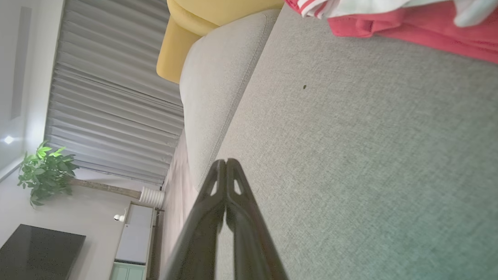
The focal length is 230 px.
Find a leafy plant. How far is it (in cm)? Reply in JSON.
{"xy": [44, 175], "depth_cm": 284.8}
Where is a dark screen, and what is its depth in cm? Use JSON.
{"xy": [27, 258], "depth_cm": 214.3}
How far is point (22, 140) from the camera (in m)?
3.390
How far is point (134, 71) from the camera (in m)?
3.331
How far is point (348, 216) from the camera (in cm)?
13.8
